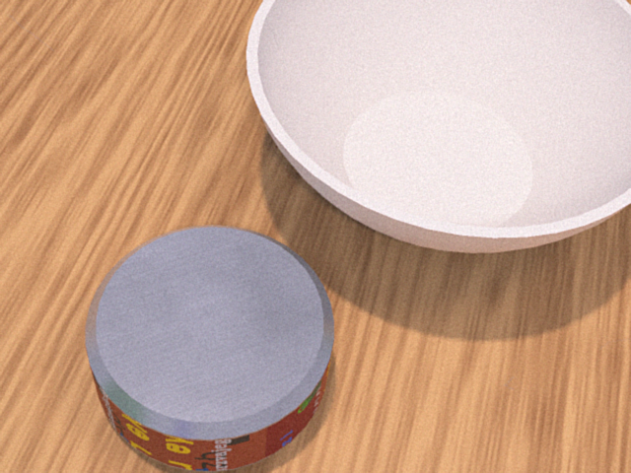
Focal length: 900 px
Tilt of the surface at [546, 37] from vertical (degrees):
35
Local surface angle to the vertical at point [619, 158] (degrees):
33
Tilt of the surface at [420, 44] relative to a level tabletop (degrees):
49
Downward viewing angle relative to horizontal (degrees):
54
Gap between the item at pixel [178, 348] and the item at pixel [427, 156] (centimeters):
2.3
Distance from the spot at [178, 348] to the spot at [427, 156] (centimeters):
15.4
